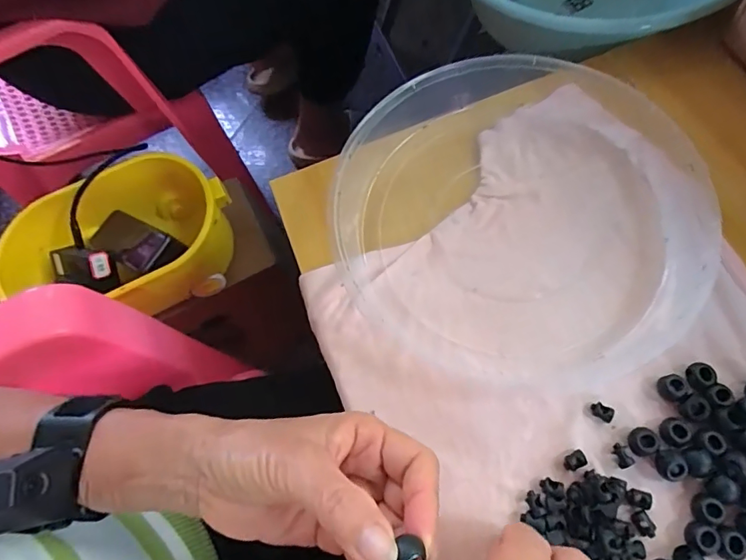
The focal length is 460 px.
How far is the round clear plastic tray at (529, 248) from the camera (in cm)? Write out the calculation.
Edges: (333, 222), (720, 222)
True size ≈ 25.8 cm
Size in the image = 720 - 333 = 387 px
Depth = focal length × true size / size in the image = 460 × 25.8 / 387 = 30.7 cm
